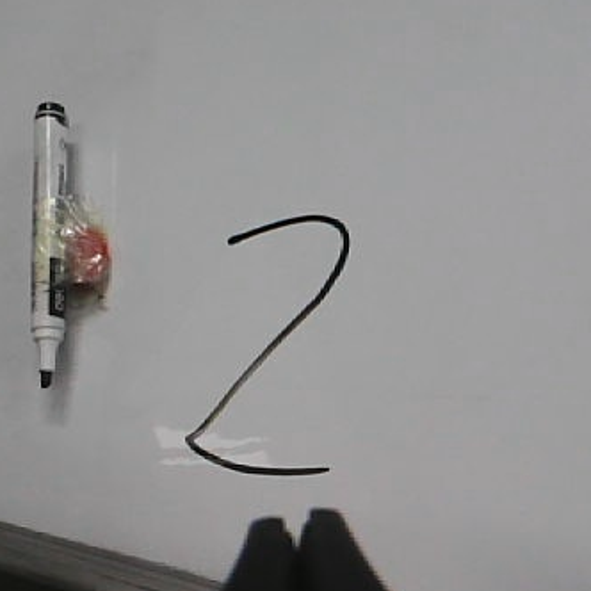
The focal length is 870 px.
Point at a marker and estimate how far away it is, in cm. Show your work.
Location: (48, 250)
Edges: (49, 102), (49, 383)
Span in the image = 383 - 102 = 281 px
Physical span ≈ 13.5 cm
Distance from the camera = focal length * physical span / span in the image = 870 * 13.5 / 281 = 41.8 cm
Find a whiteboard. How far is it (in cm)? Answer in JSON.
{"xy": [586, 321], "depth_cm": 31.1}
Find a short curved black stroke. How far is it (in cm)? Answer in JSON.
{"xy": [298, 219], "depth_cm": 37.3}
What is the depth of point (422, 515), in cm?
32.1
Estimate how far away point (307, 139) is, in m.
0.381
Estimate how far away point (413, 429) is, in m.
0.330
